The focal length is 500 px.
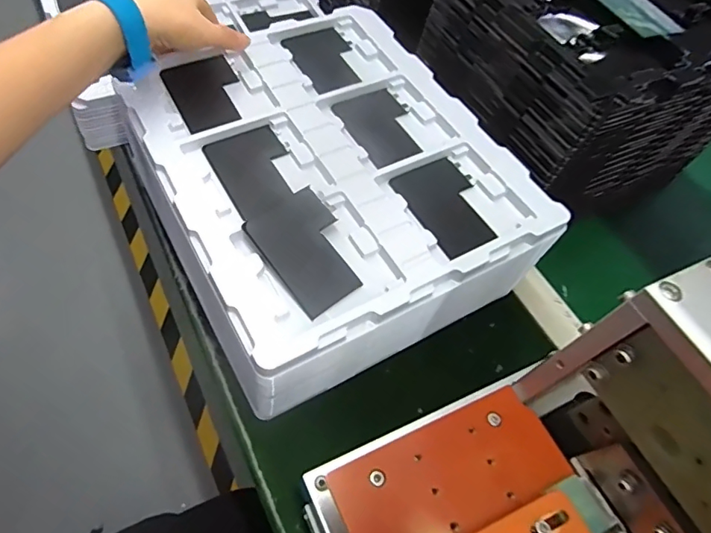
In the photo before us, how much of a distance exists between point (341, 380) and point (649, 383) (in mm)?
234

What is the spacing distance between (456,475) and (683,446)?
4.64 inches

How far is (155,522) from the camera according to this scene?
51.6 cm

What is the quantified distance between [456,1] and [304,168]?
0.744ft

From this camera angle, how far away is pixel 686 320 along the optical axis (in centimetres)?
22.4

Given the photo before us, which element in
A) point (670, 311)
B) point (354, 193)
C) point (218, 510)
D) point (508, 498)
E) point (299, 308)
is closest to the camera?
point (670, 311)

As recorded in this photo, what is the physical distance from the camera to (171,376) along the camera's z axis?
114.0 cm

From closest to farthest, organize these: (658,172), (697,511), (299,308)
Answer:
1. (697,511)
2. (299,308)
3. (658,172)

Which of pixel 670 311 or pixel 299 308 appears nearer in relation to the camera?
pixel 670 311

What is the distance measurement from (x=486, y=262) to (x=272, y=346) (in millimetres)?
174

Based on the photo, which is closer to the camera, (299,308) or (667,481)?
(667,481)

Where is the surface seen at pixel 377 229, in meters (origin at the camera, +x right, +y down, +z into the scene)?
(0.015, -0.029, 0.385)

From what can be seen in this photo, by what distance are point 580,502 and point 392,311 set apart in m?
0.154

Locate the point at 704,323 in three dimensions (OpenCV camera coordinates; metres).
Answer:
(0.146, 0.024, 0.225)

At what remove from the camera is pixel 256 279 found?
34.9 cm

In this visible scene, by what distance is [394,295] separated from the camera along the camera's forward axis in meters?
0.355

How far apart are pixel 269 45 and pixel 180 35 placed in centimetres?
12.8

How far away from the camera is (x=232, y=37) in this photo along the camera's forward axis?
0.421m

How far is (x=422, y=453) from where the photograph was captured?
0.314m

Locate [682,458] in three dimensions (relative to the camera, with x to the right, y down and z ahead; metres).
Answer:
(0.150, 0.089, 0.249)

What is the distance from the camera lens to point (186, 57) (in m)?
0.448

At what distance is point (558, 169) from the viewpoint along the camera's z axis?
0.445 m

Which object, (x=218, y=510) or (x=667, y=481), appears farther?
(x=218, y=510)
